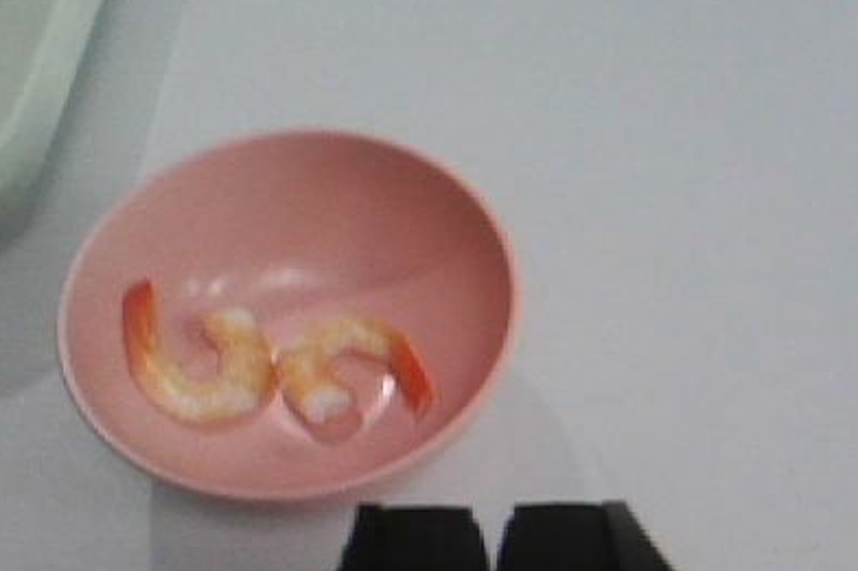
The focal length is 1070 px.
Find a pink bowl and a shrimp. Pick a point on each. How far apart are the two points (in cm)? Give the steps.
Pink bowl: at (296, 226), depth ≈ 37.2 cm
Shrimp: at (244, 379), depth ≈ 35.2 cm
Offset across the image ≈ 5.3 cm
Depth offset = 37.2 - 35.2 = 2.0 cm
Straight-line distance = √(offset across the image² + depth offset²) = √(5.3² + 2.0²) = 5.7 cm
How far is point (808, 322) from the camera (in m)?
0.387
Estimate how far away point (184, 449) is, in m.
0.336
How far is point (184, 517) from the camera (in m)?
0.342
